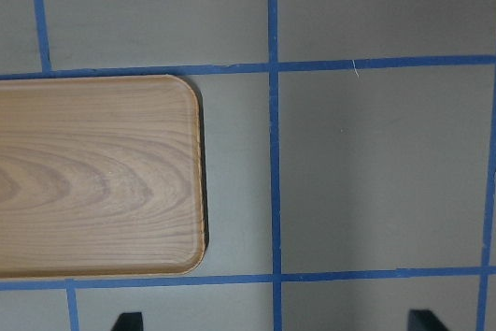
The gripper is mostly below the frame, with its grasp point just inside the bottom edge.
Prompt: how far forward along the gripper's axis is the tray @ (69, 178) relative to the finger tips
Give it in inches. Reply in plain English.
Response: Counting only the direction the gripper points, the tray @ (69, 178) is ahead of the jaw tips by 12.7 in.

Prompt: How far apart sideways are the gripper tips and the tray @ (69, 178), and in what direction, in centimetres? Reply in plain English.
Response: To be in line with the tray @ (69, 178), the fingertips should slide 20.1 cm to the left.

